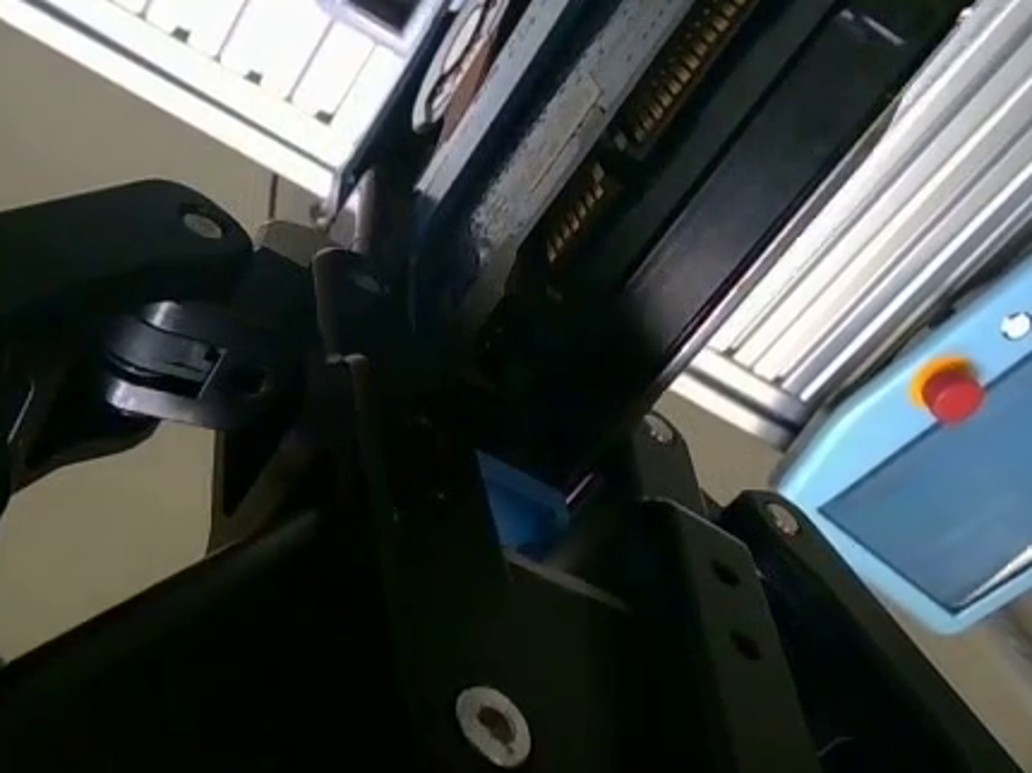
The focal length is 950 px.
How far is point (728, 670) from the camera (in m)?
0.08
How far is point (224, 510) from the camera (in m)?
0.10
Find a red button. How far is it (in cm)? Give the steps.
Location: (951, 392)
Edge pixels: (933, 374), (974, 415)
Span in pixels = √((974 − 933)² + (415 − 374)²) = 58 px
True span ≈ 3.1 cm
Depth = focal length × true span / span in pixels = 950 × 3.1 / 58 = 50.8 cm
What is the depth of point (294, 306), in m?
0.11
